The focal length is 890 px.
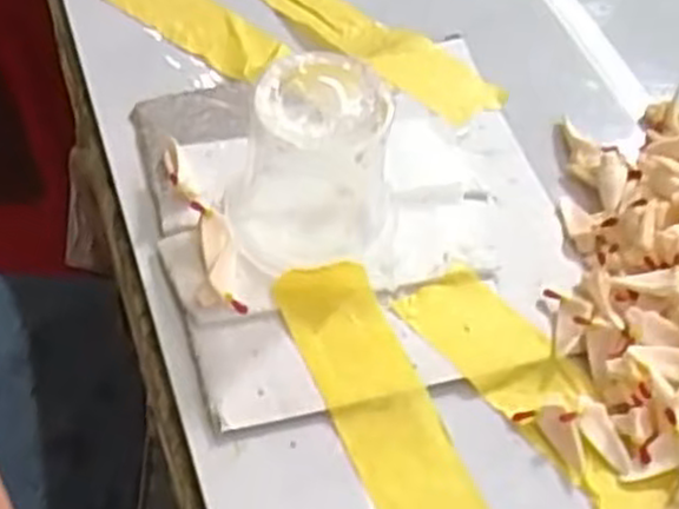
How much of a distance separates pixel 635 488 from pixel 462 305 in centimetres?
4.9

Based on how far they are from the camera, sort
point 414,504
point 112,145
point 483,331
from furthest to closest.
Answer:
point 112,145
point 483,331
point 414,504

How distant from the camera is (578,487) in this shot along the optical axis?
0.17 metres

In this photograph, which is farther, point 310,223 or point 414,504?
point 310,223

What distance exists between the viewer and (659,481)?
0.18 meters

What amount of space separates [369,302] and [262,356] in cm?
2.6

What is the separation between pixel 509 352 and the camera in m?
0.19

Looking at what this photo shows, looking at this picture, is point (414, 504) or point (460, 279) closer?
point (414, 504)

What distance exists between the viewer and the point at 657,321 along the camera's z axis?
18.9cm

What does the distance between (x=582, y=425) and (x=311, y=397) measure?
0.176 ft

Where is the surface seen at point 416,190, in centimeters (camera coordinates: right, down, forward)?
(1.7, -1.5, 20.5)

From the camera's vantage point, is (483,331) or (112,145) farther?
(112,145)

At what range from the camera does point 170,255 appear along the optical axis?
0.19m

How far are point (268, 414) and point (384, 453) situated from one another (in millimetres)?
24

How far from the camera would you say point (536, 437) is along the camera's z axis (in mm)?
180

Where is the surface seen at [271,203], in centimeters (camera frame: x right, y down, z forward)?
(-1.5, -1.1, 19.8)

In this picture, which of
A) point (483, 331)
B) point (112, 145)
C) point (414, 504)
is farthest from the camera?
point (112, 145)

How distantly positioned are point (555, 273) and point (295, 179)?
0.06 meters

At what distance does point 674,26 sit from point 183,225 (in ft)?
0.74

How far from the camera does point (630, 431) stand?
7.06 inches

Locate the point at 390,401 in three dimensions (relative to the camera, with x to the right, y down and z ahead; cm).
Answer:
(1.0, 2.9, 17.9)

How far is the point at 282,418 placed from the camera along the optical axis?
0.571 feet

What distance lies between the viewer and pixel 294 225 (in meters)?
0.20
